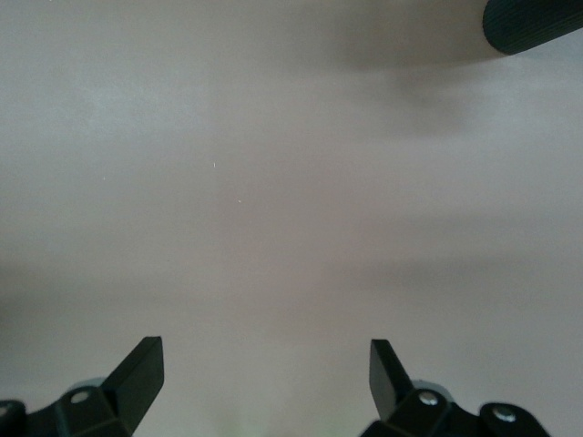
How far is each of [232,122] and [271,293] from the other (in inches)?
11.10

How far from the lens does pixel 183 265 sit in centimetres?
57.7

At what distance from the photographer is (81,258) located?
1.876ft

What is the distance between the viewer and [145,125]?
0.531 metres

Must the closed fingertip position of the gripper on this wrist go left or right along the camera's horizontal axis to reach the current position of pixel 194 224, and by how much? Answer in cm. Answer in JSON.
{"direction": "left", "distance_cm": 14.8}

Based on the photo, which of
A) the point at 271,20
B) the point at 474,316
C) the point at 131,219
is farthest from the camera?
the point at 474,316

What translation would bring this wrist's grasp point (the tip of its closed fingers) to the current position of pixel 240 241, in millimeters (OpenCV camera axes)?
(-75, -25, 407)

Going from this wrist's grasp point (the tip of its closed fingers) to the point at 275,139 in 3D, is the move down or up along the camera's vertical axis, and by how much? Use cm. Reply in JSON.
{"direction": "up", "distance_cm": 18.2}

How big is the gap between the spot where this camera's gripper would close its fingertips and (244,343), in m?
0.476

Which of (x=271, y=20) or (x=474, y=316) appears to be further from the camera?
(x=474, y=316)

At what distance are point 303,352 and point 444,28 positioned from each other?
560 millimetres

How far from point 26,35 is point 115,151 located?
0.196m

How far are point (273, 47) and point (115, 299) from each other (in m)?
0.477

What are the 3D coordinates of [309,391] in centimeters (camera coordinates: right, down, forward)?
(2.8, 30.7, 63.0)

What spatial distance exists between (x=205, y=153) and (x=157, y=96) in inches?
4.27

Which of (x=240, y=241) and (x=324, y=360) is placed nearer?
(x=240, y=241)

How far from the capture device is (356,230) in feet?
1.871

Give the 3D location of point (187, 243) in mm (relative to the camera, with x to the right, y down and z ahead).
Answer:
(-172, 38, 570)

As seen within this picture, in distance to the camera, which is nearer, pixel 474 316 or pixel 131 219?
pixel 131 219

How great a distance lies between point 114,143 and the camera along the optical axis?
1.757 ft

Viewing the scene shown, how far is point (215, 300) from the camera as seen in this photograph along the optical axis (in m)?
0.591

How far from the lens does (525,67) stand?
523mm

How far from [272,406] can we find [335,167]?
44.2cm

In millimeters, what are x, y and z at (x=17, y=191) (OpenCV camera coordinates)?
(-433, -44, 547)

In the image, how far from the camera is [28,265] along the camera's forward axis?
57.3cm

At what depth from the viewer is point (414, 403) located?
0.103 m

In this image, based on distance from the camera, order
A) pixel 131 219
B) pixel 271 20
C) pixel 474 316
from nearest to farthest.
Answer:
pixel 271 20, pixel 131 219, pixel 474 316
